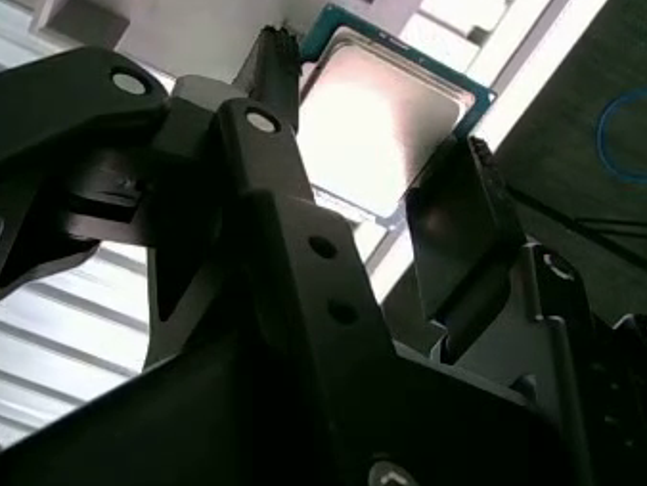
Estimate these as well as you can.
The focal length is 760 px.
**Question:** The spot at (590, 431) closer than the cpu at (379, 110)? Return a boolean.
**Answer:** True

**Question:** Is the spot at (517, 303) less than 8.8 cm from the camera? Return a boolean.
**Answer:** False

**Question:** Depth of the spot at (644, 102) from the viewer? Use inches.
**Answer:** ~50.6 in

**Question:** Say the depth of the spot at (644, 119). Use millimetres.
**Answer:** ~1306 mm

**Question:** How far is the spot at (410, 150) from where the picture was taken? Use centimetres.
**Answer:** ~15.0 cm

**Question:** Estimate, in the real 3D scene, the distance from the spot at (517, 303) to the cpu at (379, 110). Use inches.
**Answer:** ~1.9 in

